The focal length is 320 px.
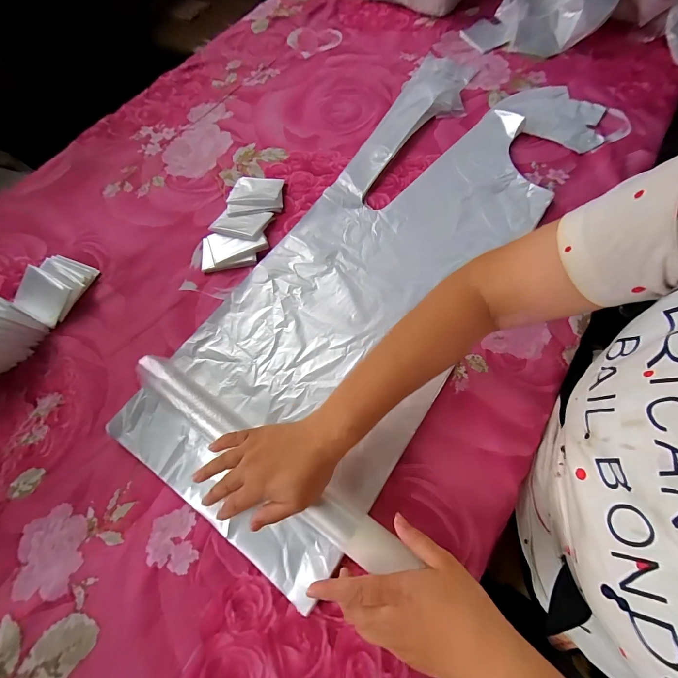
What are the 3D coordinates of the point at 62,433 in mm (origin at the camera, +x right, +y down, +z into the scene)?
(-337, 116, 398)

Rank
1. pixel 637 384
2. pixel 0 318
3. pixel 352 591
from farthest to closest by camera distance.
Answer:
pixel 0 318, pixel 352 591, pixel 637 384

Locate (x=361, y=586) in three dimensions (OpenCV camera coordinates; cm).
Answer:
(1.9, 19.6, 24.8)

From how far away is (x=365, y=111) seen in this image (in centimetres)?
58.7

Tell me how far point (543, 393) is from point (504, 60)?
2.219ft

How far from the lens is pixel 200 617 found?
0.31 meters

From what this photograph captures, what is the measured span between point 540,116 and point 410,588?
72.2 centimetres

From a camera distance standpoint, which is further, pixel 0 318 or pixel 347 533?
pixel 0 318

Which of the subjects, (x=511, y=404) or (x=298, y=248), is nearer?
(x=511, y=404)

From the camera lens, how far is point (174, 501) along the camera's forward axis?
35.6 cm

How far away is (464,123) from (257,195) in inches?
15.20

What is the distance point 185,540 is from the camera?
0.34 metres

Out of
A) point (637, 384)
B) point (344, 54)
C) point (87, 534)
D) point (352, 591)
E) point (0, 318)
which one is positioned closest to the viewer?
point (637, 384)

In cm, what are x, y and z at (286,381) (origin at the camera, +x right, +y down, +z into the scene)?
(-6.5, 5.3, 39.7)

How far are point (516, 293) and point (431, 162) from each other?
38.2 cm

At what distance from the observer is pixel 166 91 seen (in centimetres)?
66.1

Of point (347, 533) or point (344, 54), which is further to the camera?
point (344, 54)

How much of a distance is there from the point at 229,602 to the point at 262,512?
0.11 meters

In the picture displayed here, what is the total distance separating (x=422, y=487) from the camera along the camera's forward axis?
0.34 metres

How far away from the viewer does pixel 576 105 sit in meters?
0.55

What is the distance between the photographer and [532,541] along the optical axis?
1.104 ft

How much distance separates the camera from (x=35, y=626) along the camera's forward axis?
0.32 metres
